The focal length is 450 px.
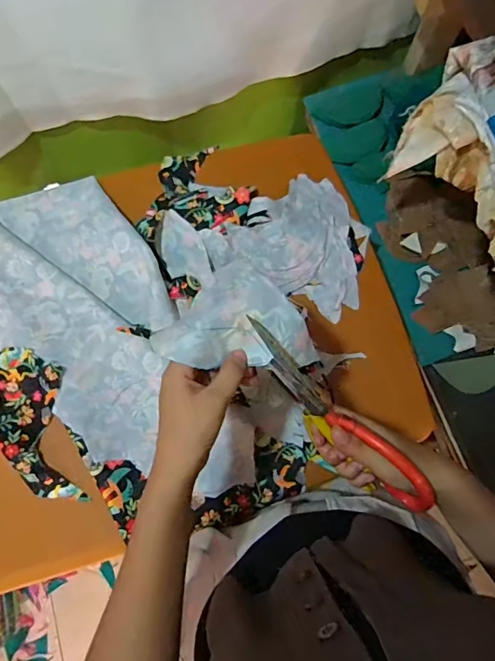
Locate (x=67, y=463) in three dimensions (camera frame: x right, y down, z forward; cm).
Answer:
(-21.5, 15.8, 53.4)

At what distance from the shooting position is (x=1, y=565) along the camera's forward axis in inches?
24.92

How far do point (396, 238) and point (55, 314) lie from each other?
0.521m

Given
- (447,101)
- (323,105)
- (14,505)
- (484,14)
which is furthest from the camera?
(323,105)

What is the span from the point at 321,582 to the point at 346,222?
0.456 m

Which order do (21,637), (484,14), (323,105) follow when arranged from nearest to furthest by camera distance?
(484,14) < (323,105) < (21,637)

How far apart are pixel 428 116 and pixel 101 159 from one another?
0.622 metres

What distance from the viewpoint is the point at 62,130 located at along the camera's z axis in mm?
822

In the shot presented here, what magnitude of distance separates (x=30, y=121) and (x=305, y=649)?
31.05 inches

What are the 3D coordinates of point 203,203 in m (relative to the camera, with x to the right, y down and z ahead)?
(-0.060, -0.172, 0.606)

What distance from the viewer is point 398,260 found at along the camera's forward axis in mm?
720

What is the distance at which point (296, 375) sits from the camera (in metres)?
0.370

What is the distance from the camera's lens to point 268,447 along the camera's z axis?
0.550 metres

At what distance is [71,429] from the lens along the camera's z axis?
540 millimetres

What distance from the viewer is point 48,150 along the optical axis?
0.833 metres

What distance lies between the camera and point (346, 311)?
605 mm

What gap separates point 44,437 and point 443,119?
589mm

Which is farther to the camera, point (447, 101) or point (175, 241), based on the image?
point (175, 241)

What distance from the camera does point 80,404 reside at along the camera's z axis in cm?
55.3

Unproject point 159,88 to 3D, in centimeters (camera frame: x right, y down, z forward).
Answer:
(-13.8, -37.8, 69.9)

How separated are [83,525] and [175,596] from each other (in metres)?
0.440

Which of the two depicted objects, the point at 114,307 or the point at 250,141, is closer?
the point at 114,307

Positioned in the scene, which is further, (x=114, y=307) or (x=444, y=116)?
(x=114, y=307)
